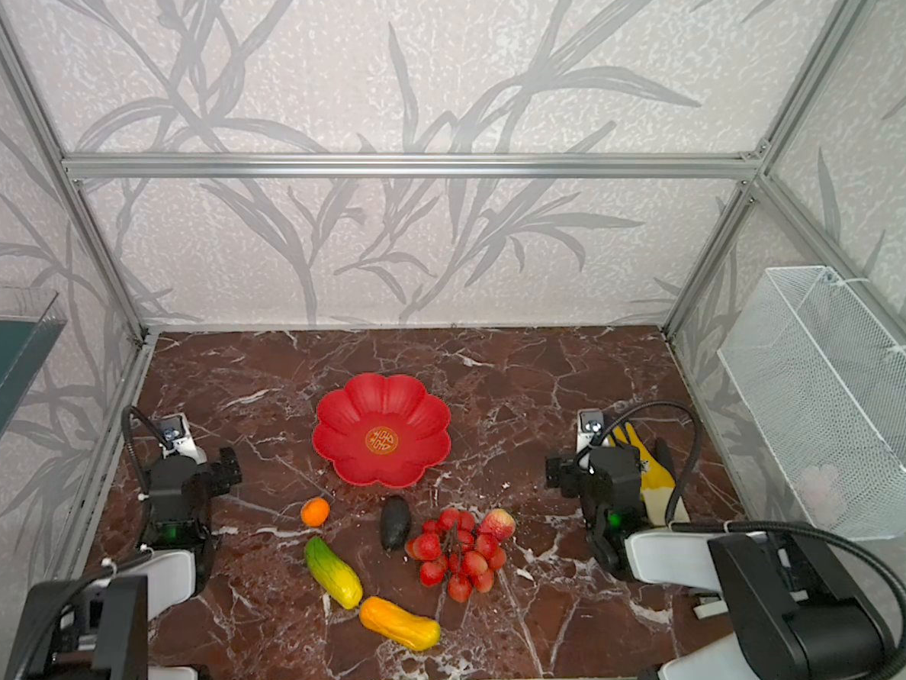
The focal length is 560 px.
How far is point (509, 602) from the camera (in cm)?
86.8
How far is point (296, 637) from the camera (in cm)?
83.5
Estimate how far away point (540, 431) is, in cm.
107.5
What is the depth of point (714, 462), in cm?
103.6
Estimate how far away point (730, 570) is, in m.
0.491
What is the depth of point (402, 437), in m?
1.063
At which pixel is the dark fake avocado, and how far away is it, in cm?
(396, 513), 92.6 cm
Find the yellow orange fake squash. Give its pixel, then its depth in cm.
(419, 632), 80.0 cm
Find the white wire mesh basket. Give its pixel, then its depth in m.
(867, 434), 0.642 m
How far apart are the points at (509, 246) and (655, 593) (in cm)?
67.1
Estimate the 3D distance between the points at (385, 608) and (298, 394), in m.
0.464
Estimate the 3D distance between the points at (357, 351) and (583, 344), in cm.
49.0
